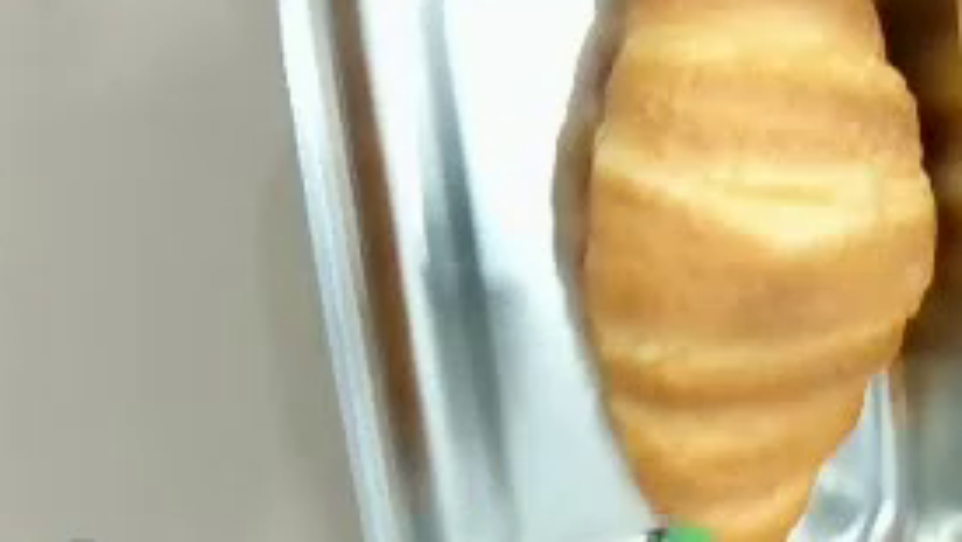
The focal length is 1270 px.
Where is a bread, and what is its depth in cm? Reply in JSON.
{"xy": [750, 232], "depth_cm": 22.0}
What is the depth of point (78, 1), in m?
0.25
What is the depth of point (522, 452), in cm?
28.0
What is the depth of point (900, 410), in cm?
27.3
